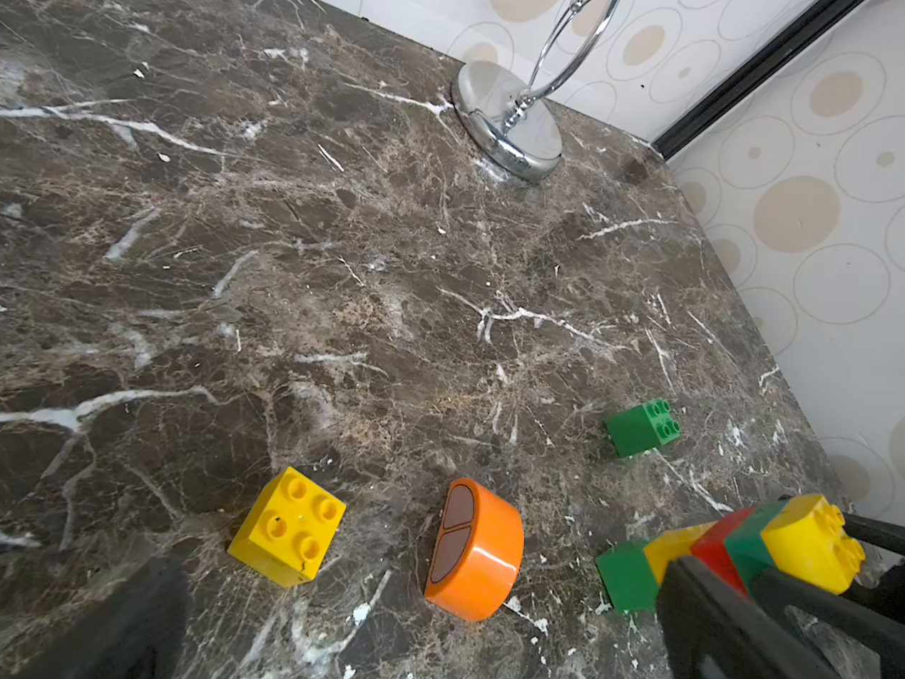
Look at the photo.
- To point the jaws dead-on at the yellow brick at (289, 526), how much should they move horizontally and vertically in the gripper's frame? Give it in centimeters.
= 5.3 to the left, 7.3 down
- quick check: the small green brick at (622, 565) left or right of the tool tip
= right
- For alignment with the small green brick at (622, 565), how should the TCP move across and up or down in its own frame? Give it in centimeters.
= 13.1 to the right, 18.6 down
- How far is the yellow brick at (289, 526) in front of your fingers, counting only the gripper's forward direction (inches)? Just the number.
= 3.0
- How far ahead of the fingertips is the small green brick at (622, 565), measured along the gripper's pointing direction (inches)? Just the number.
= 5.7
